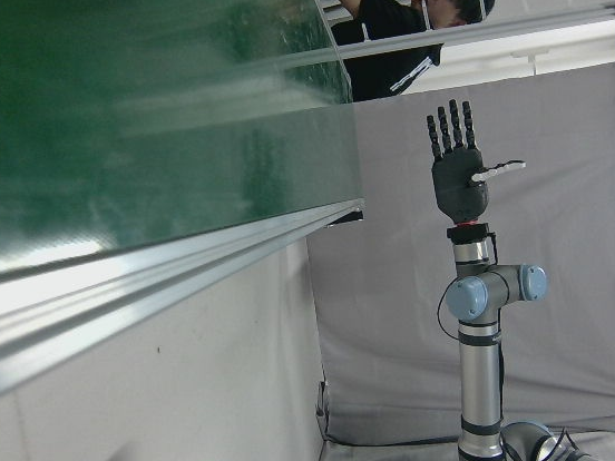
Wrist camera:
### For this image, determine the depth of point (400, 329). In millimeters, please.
About 1491mm.

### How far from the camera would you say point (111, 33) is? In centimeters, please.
Maybe 14.2cm.

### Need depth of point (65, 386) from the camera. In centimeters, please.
It's 40.7cm away.

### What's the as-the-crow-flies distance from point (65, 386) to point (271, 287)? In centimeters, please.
Around 66.6cm.

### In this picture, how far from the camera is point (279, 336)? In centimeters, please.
It's 107.8cm away.

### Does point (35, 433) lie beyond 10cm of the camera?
yes

